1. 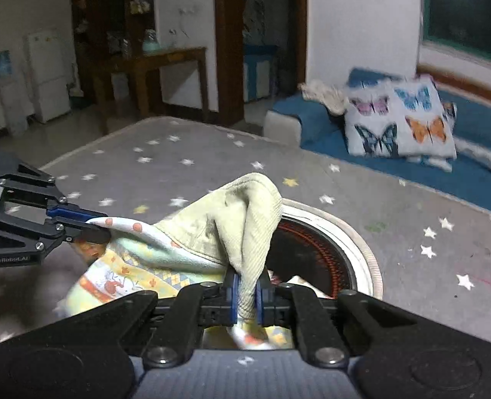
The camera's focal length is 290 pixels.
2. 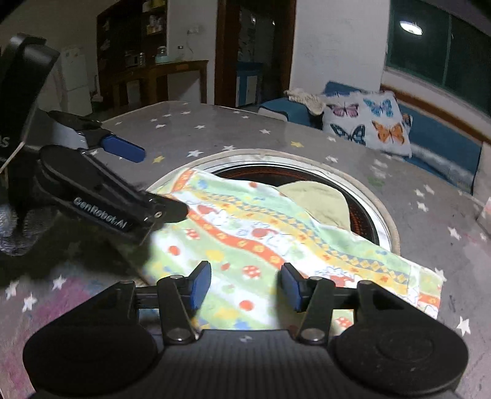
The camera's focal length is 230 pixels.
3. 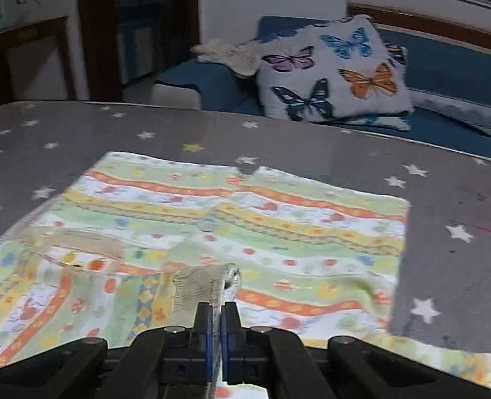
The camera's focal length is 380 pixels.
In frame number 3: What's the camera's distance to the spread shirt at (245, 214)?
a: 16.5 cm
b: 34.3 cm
b
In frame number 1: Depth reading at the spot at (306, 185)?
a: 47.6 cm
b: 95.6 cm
a
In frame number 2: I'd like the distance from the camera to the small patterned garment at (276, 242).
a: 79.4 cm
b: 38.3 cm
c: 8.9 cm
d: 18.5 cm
d
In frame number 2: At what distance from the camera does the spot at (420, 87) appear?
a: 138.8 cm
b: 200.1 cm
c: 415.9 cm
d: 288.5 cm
a
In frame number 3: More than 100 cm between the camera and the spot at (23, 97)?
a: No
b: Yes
b
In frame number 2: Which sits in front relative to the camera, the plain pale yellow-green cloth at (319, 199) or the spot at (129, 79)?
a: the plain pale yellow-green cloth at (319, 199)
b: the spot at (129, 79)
a
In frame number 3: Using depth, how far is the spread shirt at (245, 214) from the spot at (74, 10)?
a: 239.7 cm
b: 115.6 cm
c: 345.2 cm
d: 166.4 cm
a
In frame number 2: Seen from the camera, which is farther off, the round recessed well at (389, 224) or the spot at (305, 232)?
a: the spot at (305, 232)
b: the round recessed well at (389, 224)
b
